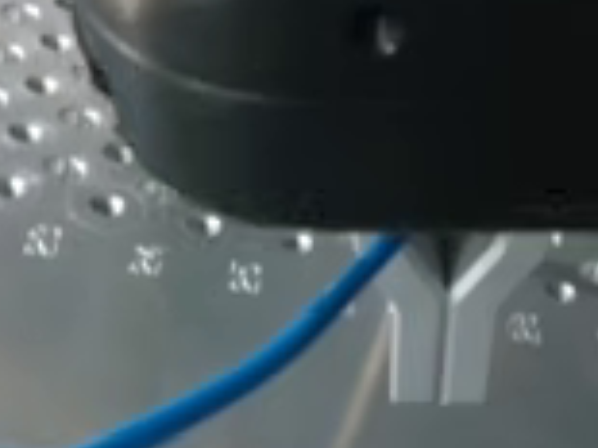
<question>I want to know how far the spot at pixel x=279, y=283 is from the camera. Reply in plain English.</question>
<answer>The distance from the camera to the spot at pixel x=279, y=283 is 0.237 m.</answer>
<question>Would you say the spot at pixel x=356, y=295 lies more than 0.1 m from where the camera is? Return a boolean.</question>
<answer>True</answer>
<question>i need the depth for the spot at pixel x=163, y=349
Reply in plain English.</question>
<answer>In this image, the depth of the spot at pixel x=163, y=349 is roughly 0.215 m.</answer>
<question>Camera-to-spot at pixel x=109, y=326 range? Reply in plain English.</question>
<answer>From the lens, the spot at pixel x=109, y=326 is about 0.216 m away.</answer>
